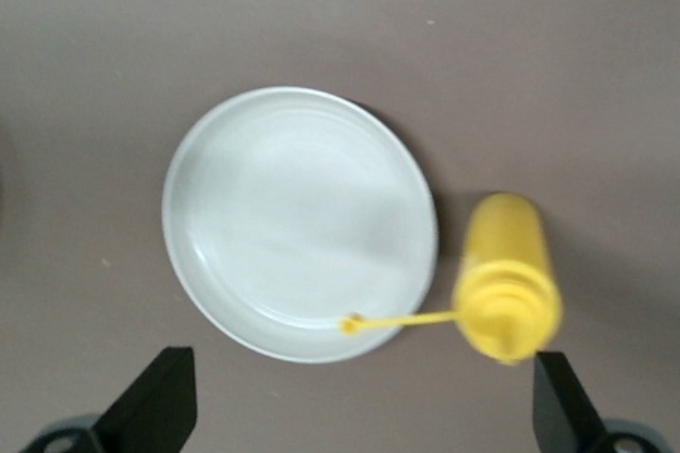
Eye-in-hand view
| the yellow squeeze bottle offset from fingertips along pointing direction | 0.089 metres |
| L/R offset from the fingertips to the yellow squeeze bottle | 0.054 metres to the right |
